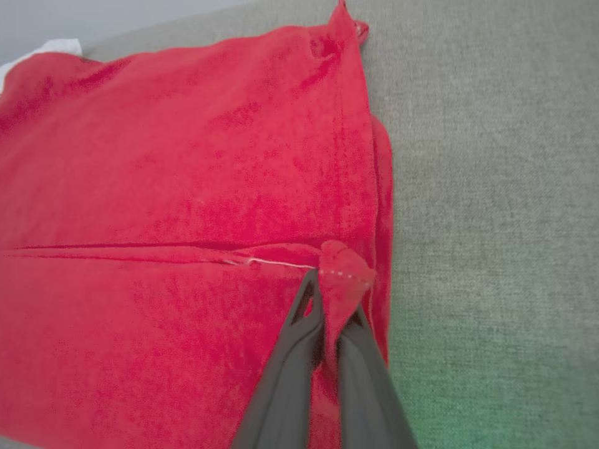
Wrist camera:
Is the separation between the point at [491, 245] and the camera under 6 inches? True or false? -> True
How much is the distance from the point at [491, 245] to the point at [438, 337]? (Unit: inches) Just the number. -> 1.7
is the camera less than 10 inches away from the point at [66, 243]
True or false? -> True
